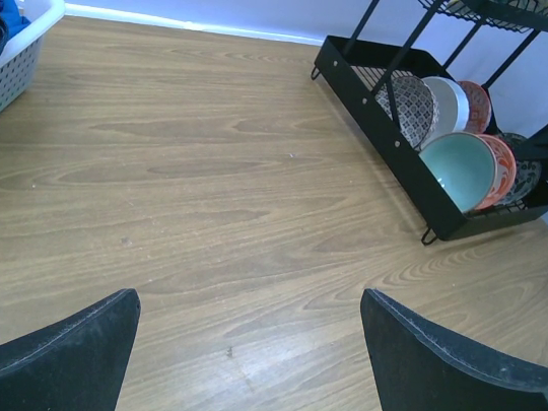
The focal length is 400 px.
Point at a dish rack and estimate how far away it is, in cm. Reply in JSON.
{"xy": [351, 75], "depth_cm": 63.6}
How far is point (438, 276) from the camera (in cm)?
54.5
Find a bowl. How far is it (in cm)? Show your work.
Location: (460, 159)
Opposite edges: (443, 136), (487, 195)
Size in pixels = sqrt((487 - 443)^2 + (195 - 136)^2) = 74 px
Real size ≈ 10.8 cm
Depth = focal length * real size / size in pixels = 400 * 10.8 / 74 = 58.4 cm
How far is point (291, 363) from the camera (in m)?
0.394
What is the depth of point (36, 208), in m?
0.386
